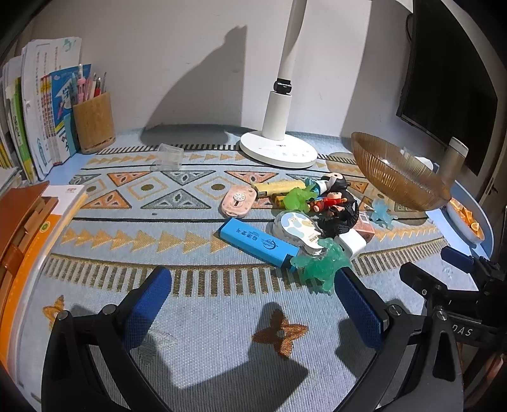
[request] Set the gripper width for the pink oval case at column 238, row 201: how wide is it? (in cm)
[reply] 3.5 cm
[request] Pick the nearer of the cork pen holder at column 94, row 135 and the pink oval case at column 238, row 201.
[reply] the pink oval case
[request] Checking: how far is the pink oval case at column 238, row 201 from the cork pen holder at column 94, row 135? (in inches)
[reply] 14.1 in
